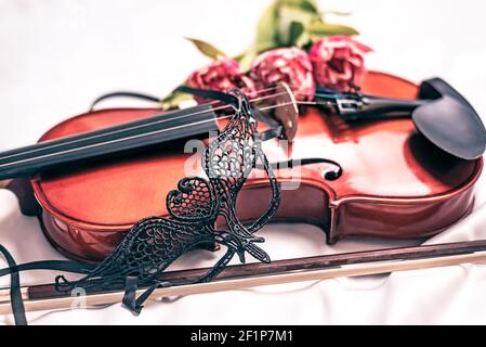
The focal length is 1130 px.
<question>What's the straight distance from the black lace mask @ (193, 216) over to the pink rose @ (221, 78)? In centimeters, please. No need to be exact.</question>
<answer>The distance is about 18cm.</answer>
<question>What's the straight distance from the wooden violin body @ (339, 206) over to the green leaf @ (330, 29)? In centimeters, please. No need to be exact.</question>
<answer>The distance is about 20cm.</answer>
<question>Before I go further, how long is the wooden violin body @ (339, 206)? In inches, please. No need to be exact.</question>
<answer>Probably 14in.</answer>
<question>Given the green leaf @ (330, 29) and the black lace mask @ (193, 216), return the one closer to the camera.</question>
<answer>The closer one is the black lace mask.</answer>
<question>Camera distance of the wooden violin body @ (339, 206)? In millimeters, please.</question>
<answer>The wooden violin body @ (339, 206) sits about 885mm away.</answer>
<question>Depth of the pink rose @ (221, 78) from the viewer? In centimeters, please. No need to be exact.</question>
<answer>The depth is 98cm.</answer>
